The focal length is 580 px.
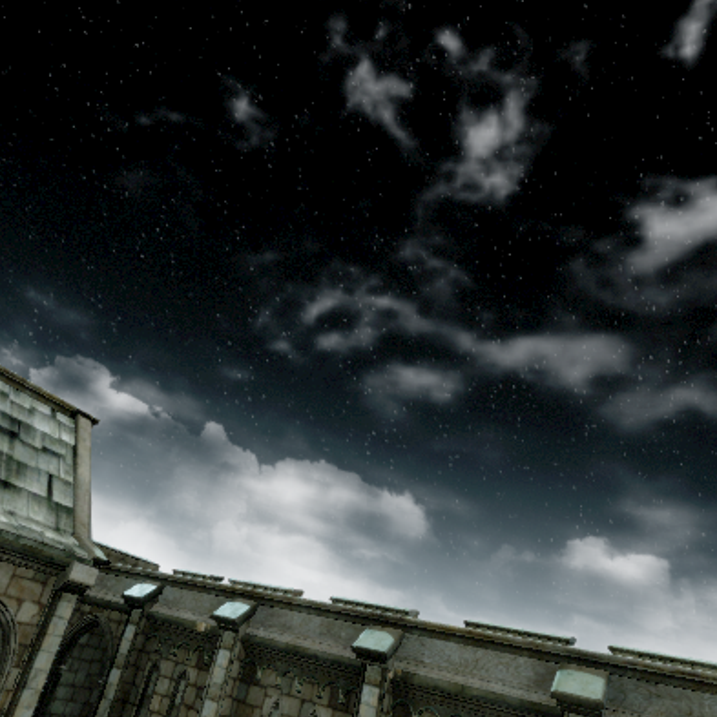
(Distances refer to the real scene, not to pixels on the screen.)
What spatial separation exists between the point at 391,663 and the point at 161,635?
21.3 feet

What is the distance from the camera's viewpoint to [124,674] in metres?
14.0

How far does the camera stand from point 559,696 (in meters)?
9.74

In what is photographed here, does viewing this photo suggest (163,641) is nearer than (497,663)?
No

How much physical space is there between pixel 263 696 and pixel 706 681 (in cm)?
837

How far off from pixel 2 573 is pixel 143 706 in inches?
232

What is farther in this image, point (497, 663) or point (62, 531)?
point (62, 531)

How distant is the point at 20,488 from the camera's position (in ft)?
37.5

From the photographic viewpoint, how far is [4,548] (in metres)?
10.1

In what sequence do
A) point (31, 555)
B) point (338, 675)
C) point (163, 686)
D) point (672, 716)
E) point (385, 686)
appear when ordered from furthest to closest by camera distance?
point (163, 686) → point (338, 675) → point (385, 686) → point (31, 555) → point (672, 716)

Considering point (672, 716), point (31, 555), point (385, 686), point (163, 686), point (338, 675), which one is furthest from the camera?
point (163, 686)

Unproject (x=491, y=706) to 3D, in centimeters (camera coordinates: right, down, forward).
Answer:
(225, 607, 1056)

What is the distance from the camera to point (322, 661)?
40.0 feet

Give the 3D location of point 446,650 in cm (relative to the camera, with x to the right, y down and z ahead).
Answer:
(160, 557, 1147)

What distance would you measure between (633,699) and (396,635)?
13.5ft

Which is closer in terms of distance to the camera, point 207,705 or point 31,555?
point 31,555

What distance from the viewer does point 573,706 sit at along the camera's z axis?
9.70 m

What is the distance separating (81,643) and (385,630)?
1013 centimetres

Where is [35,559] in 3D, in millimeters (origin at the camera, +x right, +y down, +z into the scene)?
(-6143, 3790, 10668)

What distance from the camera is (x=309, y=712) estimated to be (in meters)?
12.1

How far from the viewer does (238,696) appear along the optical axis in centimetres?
1291

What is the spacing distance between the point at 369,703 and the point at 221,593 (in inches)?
185

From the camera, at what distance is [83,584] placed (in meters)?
11.3
